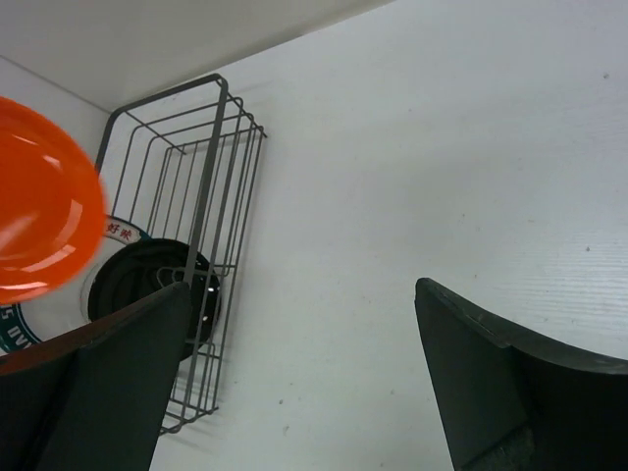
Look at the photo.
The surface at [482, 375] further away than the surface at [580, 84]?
No.
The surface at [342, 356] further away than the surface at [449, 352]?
Yes.
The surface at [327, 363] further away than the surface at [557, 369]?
Yes.
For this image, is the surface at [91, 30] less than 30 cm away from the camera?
No.
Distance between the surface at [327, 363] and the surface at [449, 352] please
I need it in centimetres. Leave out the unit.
30.5
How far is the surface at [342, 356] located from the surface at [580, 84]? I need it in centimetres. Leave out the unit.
33.1
